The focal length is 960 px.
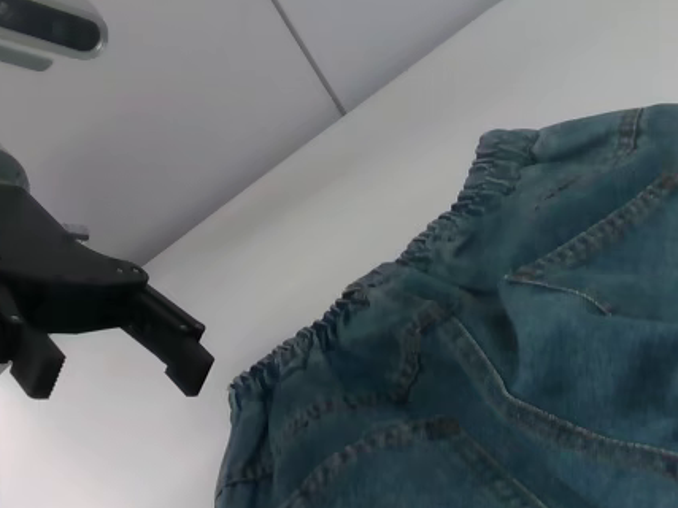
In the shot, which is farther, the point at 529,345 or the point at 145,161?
the point at 145,161

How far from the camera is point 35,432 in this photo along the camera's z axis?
670 mm

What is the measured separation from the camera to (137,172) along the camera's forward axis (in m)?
0.81

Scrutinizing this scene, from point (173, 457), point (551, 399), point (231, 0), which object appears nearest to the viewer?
point (551, 399)

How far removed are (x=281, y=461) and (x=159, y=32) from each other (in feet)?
1.46

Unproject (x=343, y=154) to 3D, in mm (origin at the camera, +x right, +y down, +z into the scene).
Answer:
(4, -81, 780)

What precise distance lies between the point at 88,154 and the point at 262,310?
0.835ft

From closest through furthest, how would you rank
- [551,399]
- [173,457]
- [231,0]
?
[551,399], [173,457], [231,0]

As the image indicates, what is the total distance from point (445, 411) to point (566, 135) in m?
0.19

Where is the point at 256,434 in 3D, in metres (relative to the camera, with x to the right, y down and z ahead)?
(-0.041, 0.089, 0.476)

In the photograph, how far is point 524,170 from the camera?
54.3cm

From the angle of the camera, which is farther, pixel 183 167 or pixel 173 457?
pixel 183 167

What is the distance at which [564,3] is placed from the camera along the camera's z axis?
775 millimetres

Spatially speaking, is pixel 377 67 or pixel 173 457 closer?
pixel 173 457

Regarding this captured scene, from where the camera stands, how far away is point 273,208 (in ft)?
2.51

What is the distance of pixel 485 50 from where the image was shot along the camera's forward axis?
791 millimetres

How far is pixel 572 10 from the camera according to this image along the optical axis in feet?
2.49

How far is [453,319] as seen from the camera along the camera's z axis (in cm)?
47.4

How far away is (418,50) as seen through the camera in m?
0.87

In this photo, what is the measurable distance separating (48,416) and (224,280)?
0.16 m

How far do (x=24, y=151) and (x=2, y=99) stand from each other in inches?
1.81

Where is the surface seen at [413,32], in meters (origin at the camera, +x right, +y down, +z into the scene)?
(0.066, -0.197, 0.859)

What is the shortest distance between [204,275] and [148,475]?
22.1 centimetres
